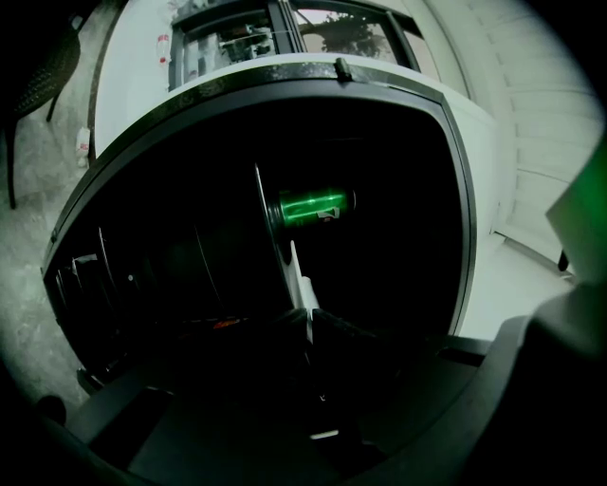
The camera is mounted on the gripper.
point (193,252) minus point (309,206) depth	91 millimeters
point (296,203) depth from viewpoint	191 millimeters
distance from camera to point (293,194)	188 millimeters
